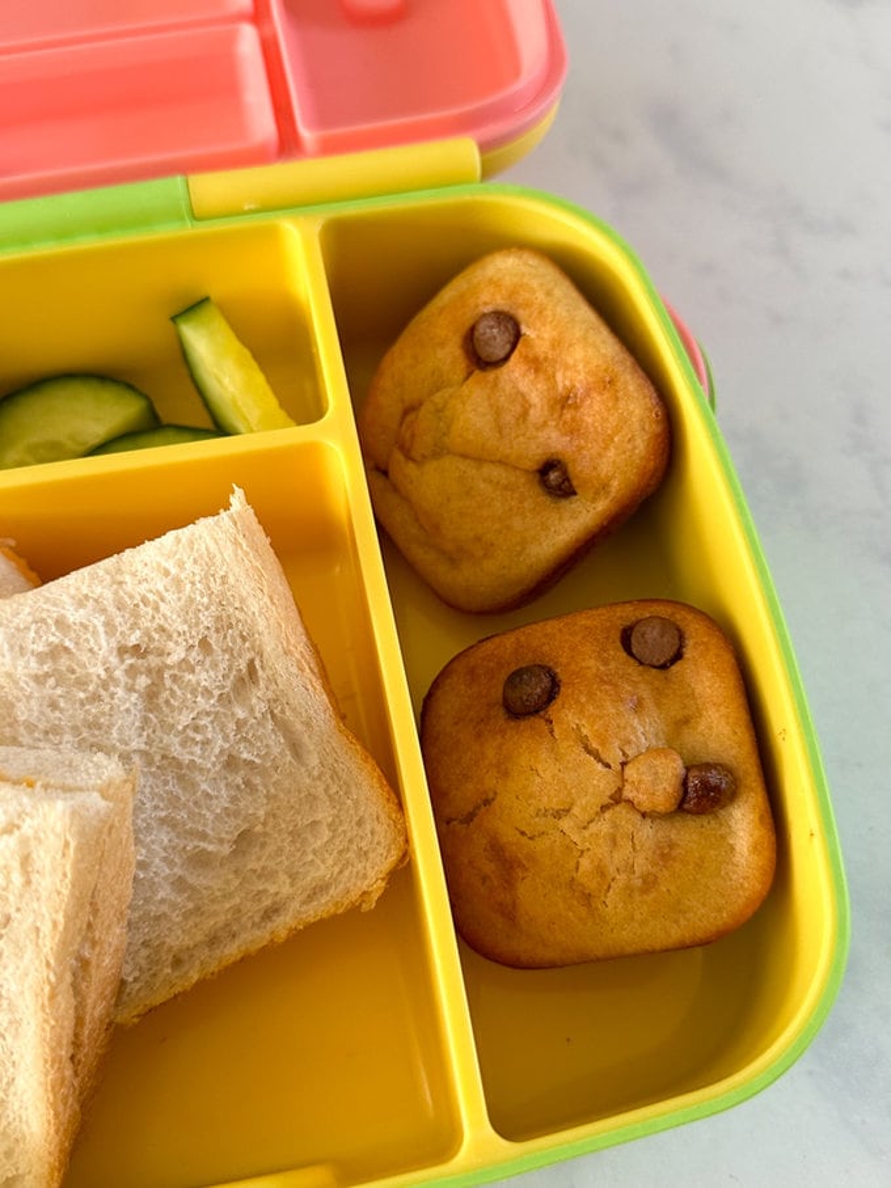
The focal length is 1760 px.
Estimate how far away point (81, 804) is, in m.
0.259
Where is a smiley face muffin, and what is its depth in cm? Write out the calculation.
Position in the image: (509, 434)
Opposite edges: (472, 609), (543, 256)
Size in pixels = √((543 − 472)² + (609 − 256)²) = 360 px
Real size ≈ 6.5 cm
Depth = focal length × real size / size in pixels = 1760 × 6.5 / 360 = 31.8 cm
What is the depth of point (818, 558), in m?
0.353
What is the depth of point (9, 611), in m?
0.290
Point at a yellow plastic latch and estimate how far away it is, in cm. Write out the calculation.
Position in the image: (334, 178)
Opposite edges: (190, 199), (478, 157)
Size in pixels = √((478 − 190)² + (199 − 157)²) = 291 px
Real size ≈ 5.2 cm
Depth = focal length × real size / size in pixels = 1760 × 5.2 / 291 = 31.5 cm
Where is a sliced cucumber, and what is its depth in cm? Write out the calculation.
Position in the image: (227, 372)
Opposite edges: (188, 308), (262, 428)
Size in pixels = √((262 − 188)² + (428 − 308)²) = 141 px
Real size ≈ 2.6 cm
Depth = focal length × real size / size in pixels = 1760 × 2.6 / 141 = 32.5 cm
